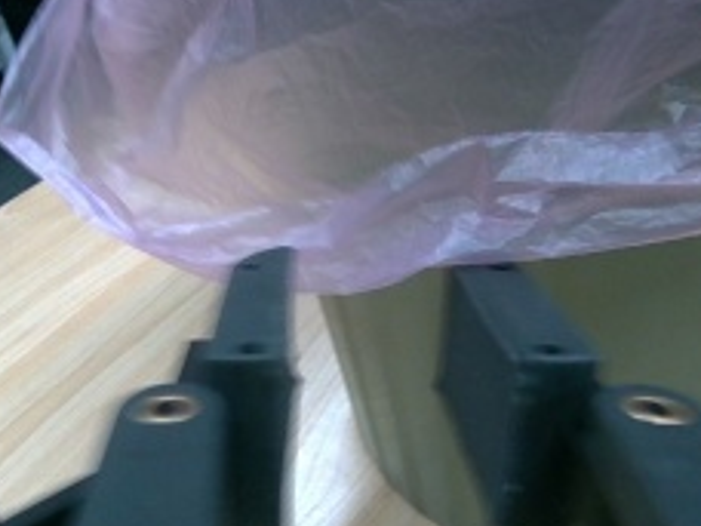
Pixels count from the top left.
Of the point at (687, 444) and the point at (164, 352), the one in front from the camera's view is the point at (687, 444).
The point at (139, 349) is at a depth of 313 millimeters.
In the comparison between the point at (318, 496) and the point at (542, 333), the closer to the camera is the point at (542, 333).
